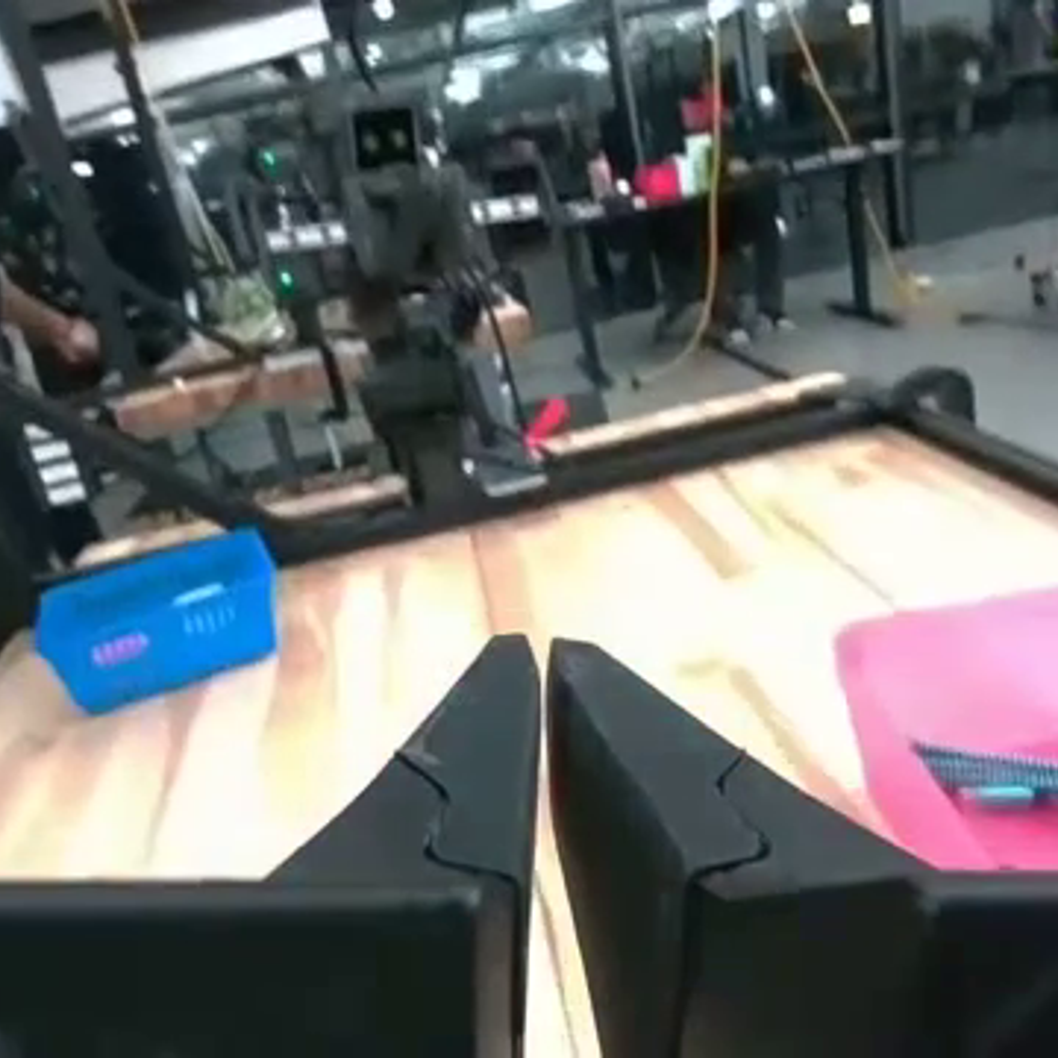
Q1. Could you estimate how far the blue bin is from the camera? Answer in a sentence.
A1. The blue bin is at a depth of 0.59 m.

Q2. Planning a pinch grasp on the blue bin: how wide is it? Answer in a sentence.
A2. Width-wise, the blue bin comes in at 0.14 m.

